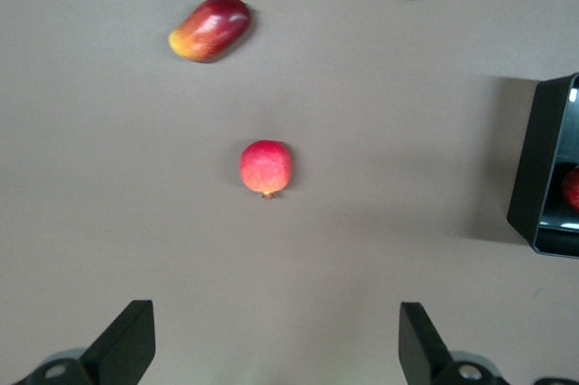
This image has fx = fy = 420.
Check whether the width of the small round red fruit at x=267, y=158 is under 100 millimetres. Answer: yes
